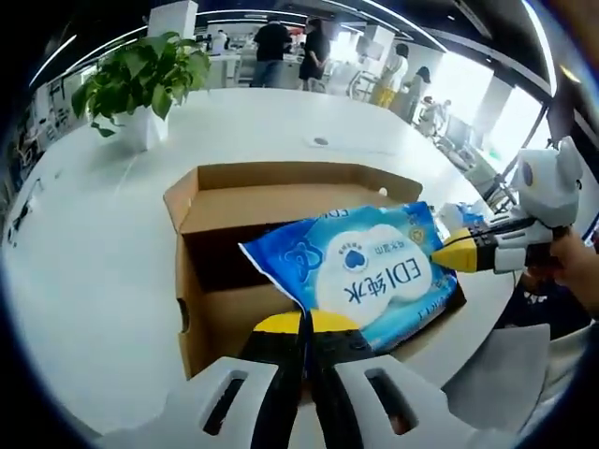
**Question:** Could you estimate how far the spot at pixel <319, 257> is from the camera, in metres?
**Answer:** 0.134 metres

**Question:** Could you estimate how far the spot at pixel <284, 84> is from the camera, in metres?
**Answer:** 2.357 metres

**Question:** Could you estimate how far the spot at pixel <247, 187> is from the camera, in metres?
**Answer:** 0.305 metres

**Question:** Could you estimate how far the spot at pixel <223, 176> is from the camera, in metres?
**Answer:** 0.288 metres

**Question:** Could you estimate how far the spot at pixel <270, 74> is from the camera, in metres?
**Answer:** 2.093 metres

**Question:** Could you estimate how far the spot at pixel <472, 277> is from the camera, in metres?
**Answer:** 0.311 metres

